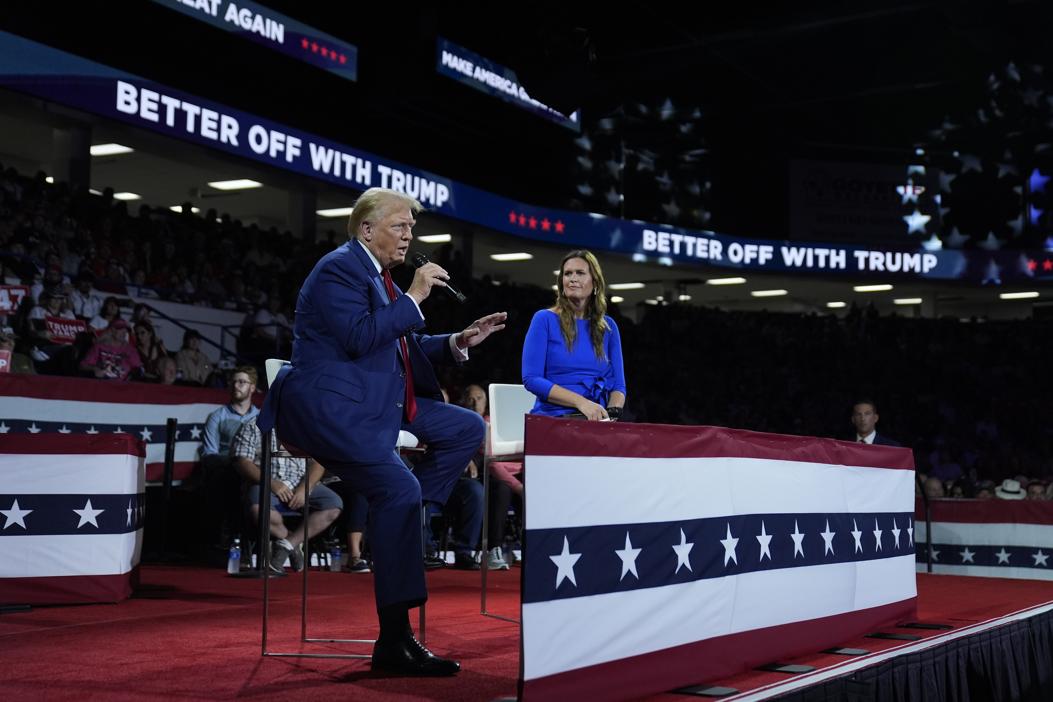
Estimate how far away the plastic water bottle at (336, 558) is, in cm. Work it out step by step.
Opposite edges: (335, 542), (334, 571)
Actual size ≈ 19.3 cm
Apparent size = √((335 − 334)² + (571 − 542)²) = 29 px
Focal length ≈ 940 px
Distance from the camera = focal length × actual size / apparent size = 940 × 19.3 / 29 = 625.6 cm
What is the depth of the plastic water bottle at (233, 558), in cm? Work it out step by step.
Opposite edges: (236, 537), (233, 574)
Actual size ≈ 22.5 cm
Apparent size = √((236 − 233)² + (574 − 537)²) = 37 px
Distance from the camera = focal length × actual size / apparent size = 940 × 22.5 / 37 = 571.6 cm
